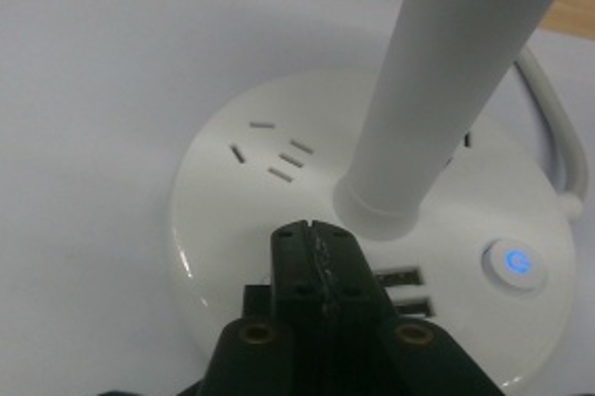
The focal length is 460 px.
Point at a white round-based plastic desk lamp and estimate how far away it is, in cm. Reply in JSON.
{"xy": [363, 151], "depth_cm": 11.1}
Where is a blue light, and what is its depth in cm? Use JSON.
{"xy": [518, 262], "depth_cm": 12.1}
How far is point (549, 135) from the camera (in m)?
0.192
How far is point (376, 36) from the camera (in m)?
0.219
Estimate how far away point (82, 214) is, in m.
0.157
